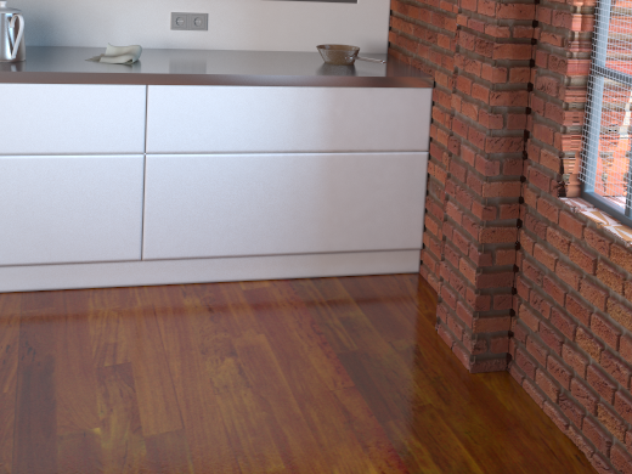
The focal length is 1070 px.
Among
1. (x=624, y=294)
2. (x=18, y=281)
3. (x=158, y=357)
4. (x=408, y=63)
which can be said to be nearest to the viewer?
(x=624, y=294)

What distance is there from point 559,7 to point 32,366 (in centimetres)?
208

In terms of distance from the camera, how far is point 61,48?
4744 mm

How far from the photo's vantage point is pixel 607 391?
10.1 feet

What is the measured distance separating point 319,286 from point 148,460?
1489mm

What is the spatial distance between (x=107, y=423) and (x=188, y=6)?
2.16 metres

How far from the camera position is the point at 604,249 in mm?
3028

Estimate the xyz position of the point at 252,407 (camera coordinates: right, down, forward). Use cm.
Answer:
(-19, 52, 349)

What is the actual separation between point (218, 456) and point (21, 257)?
4.94 feet

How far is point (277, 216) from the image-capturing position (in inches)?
177

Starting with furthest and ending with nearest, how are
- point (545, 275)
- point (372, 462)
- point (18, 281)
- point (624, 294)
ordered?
point (18, 281), point (545, 275), point (372, 462), point (624, 294)

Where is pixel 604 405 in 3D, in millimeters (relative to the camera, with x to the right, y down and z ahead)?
(826, 480, 3106)

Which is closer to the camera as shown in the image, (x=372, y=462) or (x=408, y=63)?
(x=372, y=462)

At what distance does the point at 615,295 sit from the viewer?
9.86 feet

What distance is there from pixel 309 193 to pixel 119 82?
2.93 feet

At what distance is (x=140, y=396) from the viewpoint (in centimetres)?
355

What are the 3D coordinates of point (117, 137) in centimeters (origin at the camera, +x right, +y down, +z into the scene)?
(-77, -39, 426)

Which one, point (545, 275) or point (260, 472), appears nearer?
point (260, 472)

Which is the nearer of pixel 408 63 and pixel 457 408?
pixel 457 408

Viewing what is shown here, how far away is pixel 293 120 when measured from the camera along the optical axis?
14.4 ft

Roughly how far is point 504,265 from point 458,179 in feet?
1.16

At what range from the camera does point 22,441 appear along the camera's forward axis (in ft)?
10.7

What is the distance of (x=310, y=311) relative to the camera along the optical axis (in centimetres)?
426
